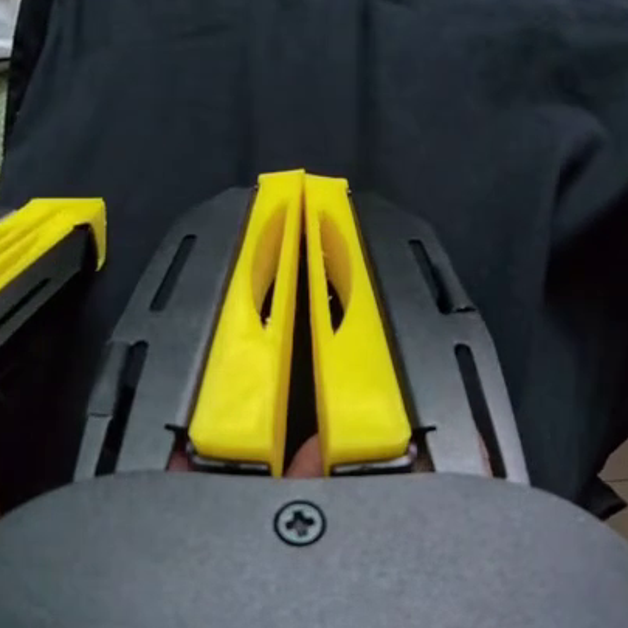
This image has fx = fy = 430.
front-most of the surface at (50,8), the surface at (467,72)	surface at (467,72)
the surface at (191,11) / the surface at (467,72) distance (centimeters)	17.7
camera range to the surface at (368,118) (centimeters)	20.2
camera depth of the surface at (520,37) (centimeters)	18.5
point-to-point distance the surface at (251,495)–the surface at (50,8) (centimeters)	34.9
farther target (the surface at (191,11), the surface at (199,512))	surface at (191,11)
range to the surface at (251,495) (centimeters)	5.6
